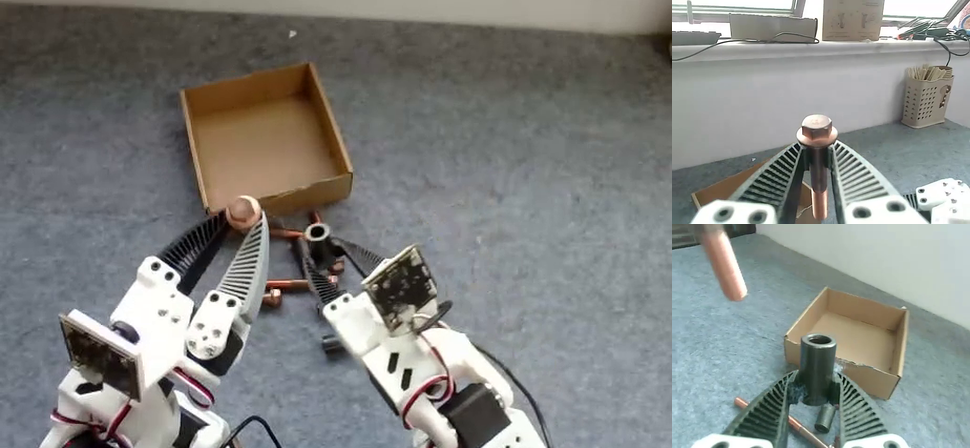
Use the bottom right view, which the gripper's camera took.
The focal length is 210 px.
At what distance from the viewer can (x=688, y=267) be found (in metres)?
0.487

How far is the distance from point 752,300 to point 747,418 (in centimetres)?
36.5

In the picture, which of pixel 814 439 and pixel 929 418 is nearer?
pixel 814 439

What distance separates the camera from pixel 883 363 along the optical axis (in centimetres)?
32.4

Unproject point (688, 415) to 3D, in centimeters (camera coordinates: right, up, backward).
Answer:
(-15.5, -9.0, -23.6)

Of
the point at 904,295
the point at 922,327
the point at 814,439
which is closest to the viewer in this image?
the point at 814,439

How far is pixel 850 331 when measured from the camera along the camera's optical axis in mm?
372

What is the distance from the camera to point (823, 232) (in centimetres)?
53.8

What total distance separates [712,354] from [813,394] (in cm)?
25.0

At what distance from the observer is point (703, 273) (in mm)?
473

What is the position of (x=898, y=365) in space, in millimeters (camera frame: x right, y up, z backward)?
(90, -36, -260)

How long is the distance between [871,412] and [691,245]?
2.329 ft

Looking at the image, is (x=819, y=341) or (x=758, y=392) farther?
(x=758, y=392)

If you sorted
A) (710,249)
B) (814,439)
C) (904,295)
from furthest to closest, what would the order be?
(904,295)
(814,439)
(710,249)

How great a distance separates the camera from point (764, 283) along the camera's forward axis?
0.467 metres

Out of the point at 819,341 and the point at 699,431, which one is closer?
the point at 819,341

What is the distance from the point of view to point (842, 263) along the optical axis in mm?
543

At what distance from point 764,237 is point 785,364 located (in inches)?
21.28

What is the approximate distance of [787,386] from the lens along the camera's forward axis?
10.7cm

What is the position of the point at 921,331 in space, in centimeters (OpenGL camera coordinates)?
(17.9, 0.9, -39.8)

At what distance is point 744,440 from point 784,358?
0.244 m

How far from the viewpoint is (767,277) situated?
0.493m

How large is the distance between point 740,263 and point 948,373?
0.511m
